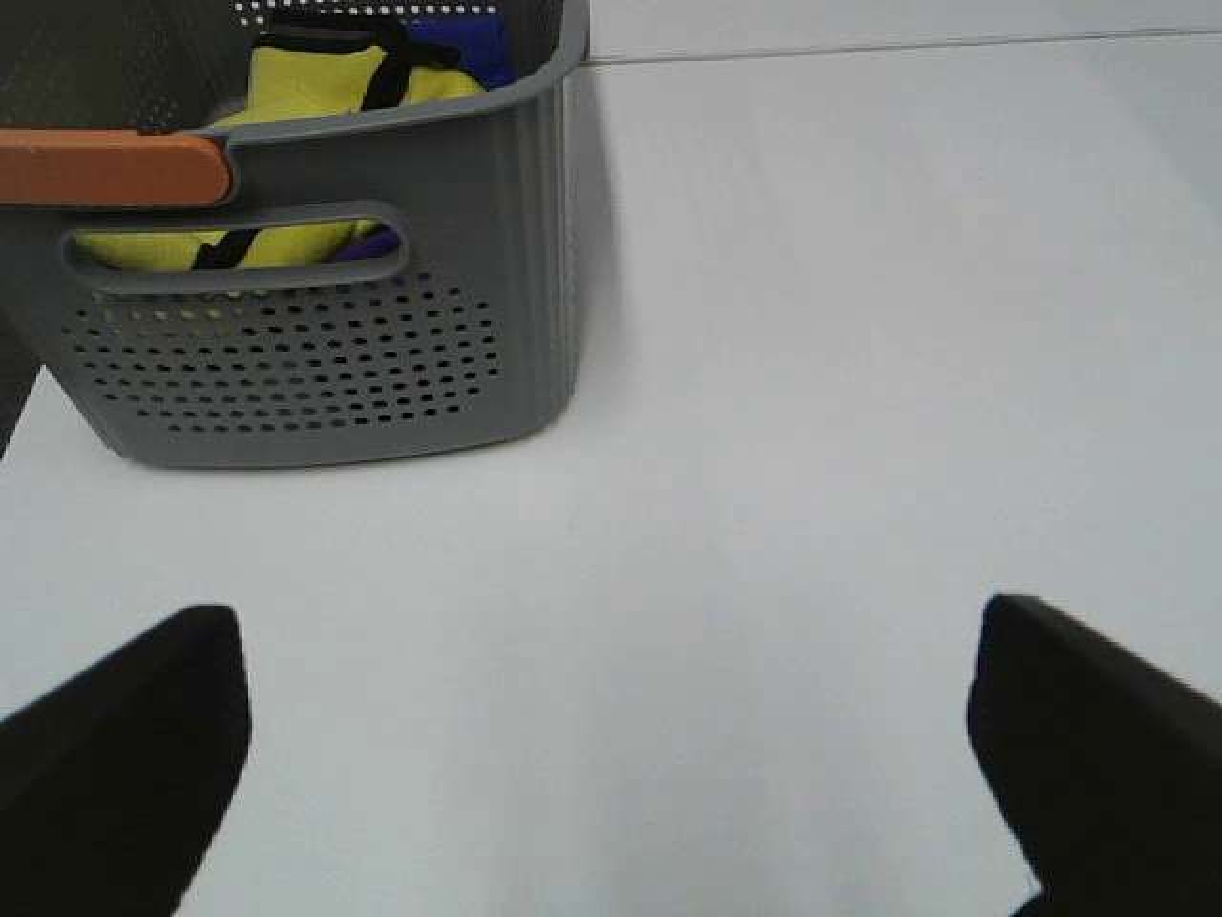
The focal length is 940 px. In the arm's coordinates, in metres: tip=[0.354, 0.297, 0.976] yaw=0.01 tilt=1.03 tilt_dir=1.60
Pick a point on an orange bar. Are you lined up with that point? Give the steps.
Orange bar: at (117, 169)
Spot straight below the gripper: below the picture
Offset right in the picture ≈ -0.148 m
Offset up in the picture ≈ 0.187 m
Picture right, in the arm's axes = (cos(yaw), sin(yaw)) = (cos(0.01), sin(0.01)) = (1.000, 0.010)
Picture up, in the arm's axes = (-sin(yaw), cos(yaw)) = (-0.010, 1.000)
Move = offset right * picture right + offset up * picture up = -0.148 * (1.000, 0.010) + 0.187 * (-0.010, 1.000) = (-0.150, 0.186) m
New position = tip + move = (0.354, 0.297) + (-0.150, 0.186) = (0.204, 0.483) m
Distance to move = sqrt((-0.150)^2 + 0.186^2) = 0.239 m
Lined up (within 0.02 m)? 0.239 >= 0.02, so no
